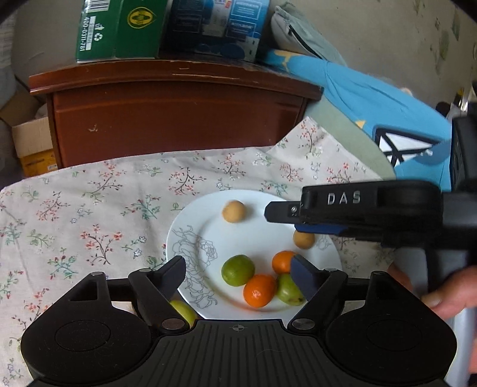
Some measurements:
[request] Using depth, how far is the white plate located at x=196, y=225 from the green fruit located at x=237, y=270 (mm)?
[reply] about 81 millimetres
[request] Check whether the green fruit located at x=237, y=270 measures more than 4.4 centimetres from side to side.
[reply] no
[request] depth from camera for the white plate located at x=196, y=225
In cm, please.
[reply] about 25.5 centimetres
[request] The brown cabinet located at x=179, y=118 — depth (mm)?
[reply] about 316 millimetres
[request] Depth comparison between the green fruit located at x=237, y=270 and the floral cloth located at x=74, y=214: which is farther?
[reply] the floral cloth
